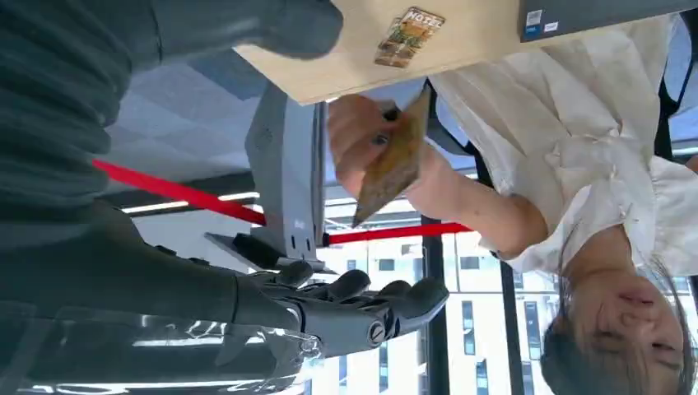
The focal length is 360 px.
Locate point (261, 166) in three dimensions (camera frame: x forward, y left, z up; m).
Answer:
(1.387, 0.343, 0.131)

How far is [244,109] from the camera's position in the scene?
2.267 metres

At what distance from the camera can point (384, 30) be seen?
48.2 cm

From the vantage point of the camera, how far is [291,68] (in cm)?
56.8

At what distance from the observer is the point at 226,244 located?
1201 mm

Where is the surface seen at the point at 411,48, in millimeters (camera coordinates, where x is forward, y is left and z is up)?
(515, -89, 221)

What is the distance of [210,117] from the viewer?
2343 mm

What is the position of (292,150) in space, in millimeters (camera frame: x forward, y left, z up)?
(1435, 229, 201)

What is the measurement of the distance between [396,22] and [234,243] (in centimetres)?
96.8

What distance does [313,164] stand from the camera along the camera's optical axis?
1607 mm

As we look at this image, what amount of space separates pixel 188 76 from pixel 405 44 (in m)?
1.767

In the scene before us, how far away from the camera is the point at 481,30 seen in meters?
0.476

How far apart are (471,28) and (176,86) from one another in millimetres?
1968

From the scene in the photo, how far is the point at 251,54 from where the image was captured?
531 millimetres

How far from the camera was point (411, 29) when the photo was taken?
0.478m
